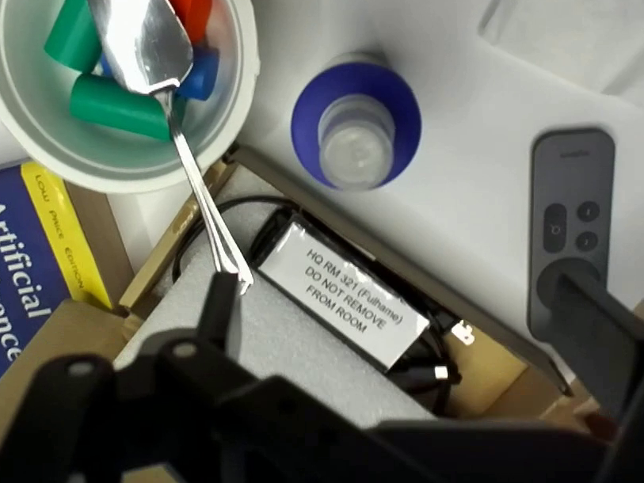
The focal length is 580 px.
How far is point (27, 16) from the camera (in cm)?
32.5
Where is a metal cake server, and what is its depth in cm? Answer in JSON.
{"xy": [143, 36], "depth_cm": 30.3}
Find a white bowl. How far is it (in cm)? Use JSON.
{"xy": [101, 157], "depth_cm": 33.4}
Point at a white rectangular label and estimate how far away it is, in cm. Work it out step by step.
Position in the image: (333, 288)
Opposite edges: (277, 244), (410, 345)
Size in the image = √((410 − 277)² + (345 − 244)²) = 167 px
Real size ≈ 10.3 cm
Depth = focal length × real size / size in the image = 580 × 10.3 / 167 = 35.8 cm
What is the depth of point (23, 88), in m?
0.327
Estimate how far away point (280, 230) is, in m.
0.355
